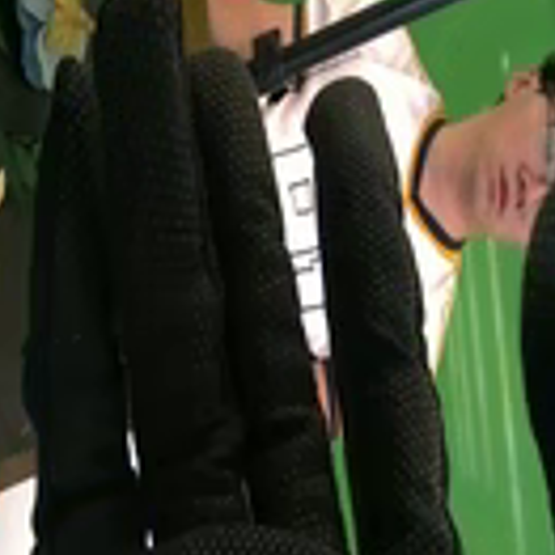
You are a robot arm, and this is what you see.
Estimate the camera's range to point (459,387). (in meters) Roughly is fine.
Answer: 1.33
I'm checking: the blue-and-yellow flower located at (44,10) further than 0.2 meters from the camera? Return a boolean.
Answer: true
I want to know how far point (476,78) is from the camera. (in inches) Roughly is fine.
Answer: 57
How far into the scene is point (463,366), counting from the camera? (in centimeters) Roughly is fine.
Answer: 133
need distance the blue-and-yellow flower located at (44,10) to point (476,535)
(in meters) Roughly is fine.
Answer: 1.32
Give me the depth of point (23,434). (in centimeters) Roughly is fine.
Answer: 22
